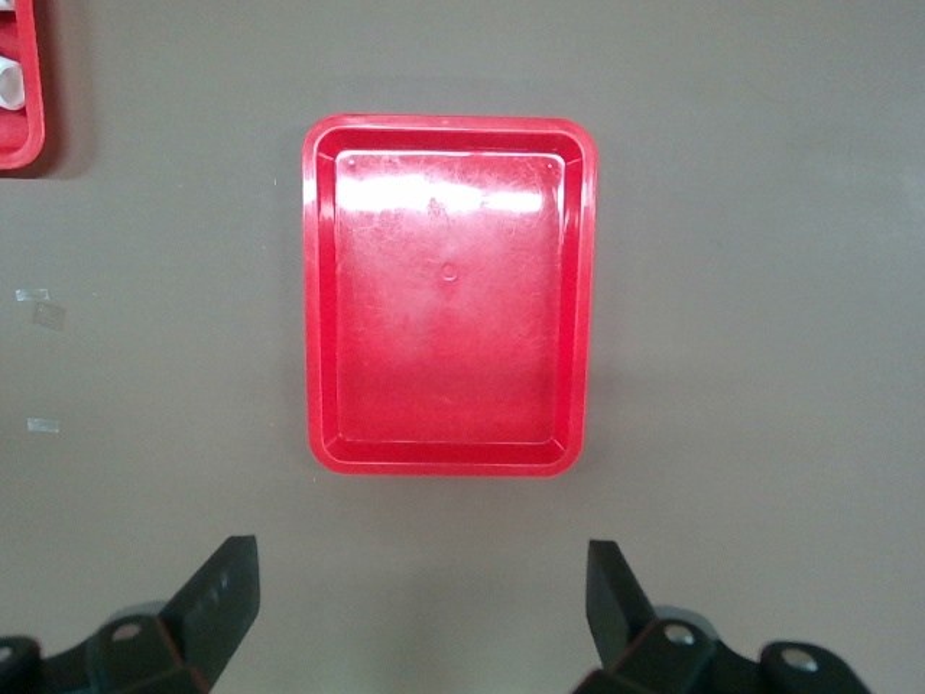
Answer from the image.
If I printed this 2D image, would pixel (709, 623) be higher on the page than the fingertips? No
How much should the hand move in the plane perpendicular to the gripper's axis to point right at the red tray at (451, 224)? Right 0.0 centimetres / up 13.5 centimetres
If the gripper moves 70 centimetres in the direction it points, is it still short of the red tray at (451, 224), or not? No
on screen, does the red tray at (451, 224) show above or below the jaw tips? Above
